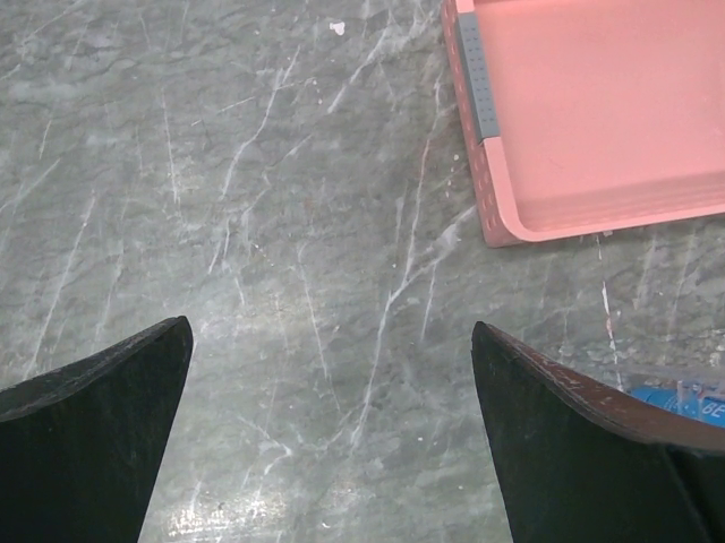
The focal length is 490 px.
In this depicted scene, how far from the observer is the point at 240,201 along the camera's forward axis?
360 mm

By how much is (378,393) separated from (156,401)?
243 mm

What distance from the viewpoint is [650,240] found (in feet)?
1.229

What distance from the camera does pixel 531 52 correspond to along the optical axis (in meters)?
0.383

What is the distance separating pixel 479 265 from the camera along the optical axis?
365 mm

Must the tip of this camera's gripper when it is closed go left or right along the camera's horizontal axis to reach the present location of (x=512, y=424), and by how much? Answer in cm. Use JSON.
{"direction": "right", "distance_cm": 4.5}

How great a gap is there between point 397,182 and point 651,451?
0.320m

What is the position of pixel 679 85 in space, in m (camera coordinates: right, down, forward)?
(0.248, -0.146, 0.387)

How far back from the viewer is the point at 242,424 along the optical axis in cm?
34.3

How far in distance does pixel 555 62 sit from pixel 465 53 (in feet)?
0.425

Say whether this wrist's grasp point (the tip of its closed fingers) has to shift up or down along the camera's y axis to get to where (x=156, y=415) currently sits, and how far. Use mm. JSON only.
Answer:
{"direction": "down", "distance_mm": 18}

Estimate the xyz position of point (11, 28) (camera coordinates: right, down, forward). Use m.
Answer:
(-0.269, -0.186, 0.365)

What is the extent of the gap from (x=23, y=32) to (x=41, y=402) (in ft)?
1.333

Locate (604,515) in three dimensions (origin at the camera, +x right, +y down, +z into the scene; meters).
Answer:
(0.037, 0.037, 0.074)

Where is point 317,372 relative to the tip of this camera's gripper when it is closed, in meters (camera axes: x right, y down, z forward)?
(-0.022, 0.054, 0.201)

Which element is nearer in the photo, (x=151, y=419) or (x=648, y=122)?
(x=151, y=419)

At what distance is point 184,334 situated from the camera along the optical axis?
5.70 inches

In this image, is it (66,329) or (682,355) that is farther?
(682,355)

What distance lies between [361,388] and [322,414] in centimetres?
3.4

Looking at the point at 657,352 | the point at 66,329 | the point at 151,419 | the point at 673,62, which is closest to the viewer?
the point at 151,419

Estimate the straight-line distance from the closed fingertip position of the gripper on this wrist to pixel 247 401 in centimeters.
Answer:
22.2

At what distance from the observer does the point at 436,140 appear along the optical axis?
0.374 meters

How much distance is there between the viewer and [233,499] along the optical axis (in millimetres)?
337

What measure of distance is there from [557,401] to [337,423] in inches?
10.92

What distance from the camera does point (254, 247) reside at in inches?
14.06

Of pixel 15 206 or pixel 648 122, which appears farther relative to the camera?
pixel 648 122

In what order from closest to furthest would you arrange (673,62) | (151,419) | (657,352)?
(151,419)
(657,352)
(673,62)
